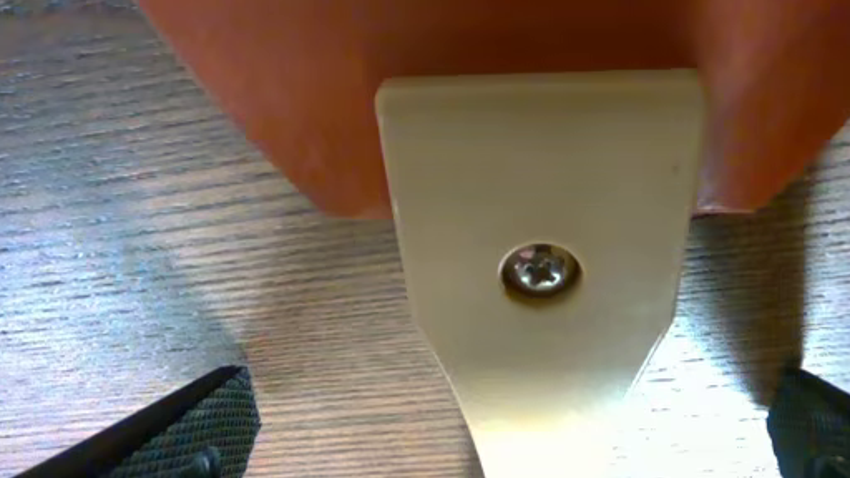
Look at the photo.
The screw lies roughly 38 millimeters from the fingertips.
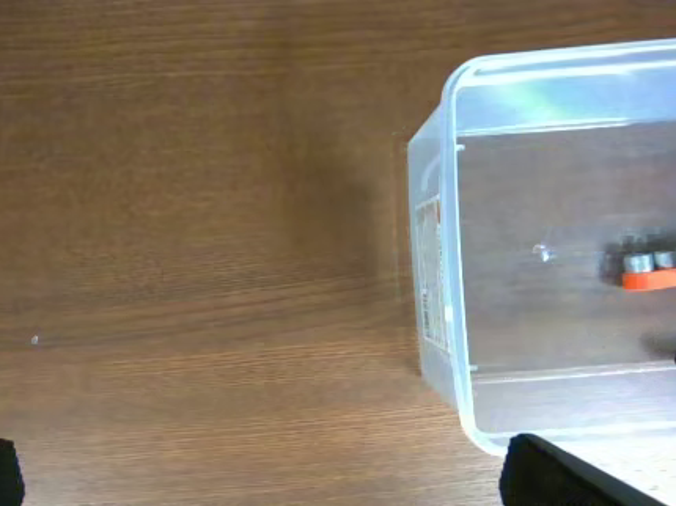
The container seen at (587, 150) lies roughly 335 millimeters from the fingertips.
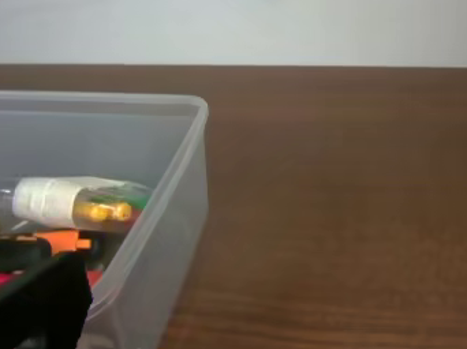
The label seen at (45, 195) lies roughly 265 millimeters from the fingertips.
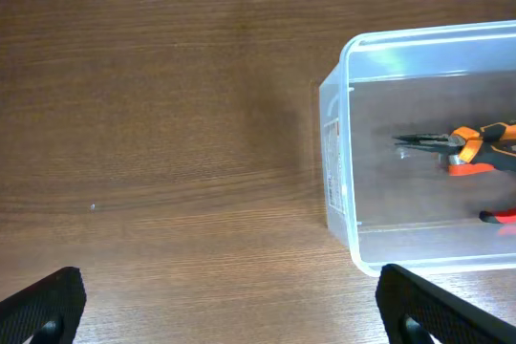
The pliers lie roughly 342 millimeters from the fingertips.
